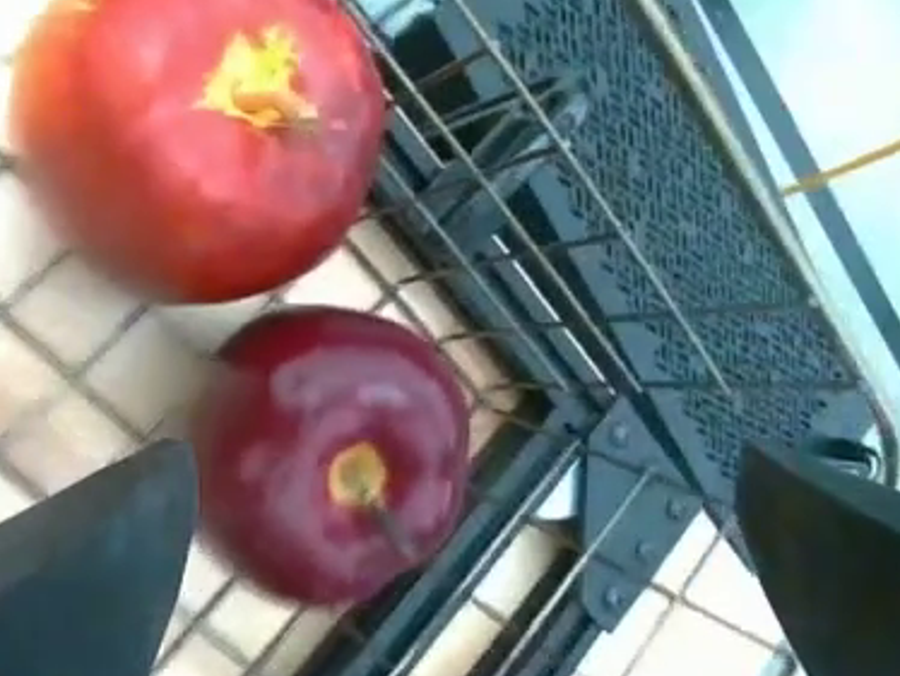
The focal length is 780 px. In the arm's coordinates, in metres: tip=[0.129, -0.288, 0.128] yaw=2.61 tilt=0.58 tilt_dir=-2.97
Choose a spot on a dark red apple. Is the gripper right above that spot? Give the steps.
Dark red apple: pixel (333, 417)
Going straight down, the gripper lands at: (337, 429)
Error right in the picture ≈ -0.001 m
Error up in the picture ≈ 0.003 m
Picture right, in the arm's axes = (cos(yaw), sin(yaw)) = (cos(2.61), sin(2.61)) = (-0.862, 0.507)
Picture up, in the arm's axes = (-sin(yaw), cos(yaw)) = (-0.507, -0.862)
Move = error right * picture right + error up * picture up = -0.001 * (-0.862, 0.507) + 0.003 * (-0.507, -0.862) = (-0.001, -0.003) m
Goal = tip + move = (0.129, -0.288) + (-0.001, -0.003) = (0.128, -0.291) m
Distance to move = sqrt((-0.001)^2 + (-0.003)^2) = 0.003 m
Lined up (within 0.02 m)? 0.003 < 0.02, so yes
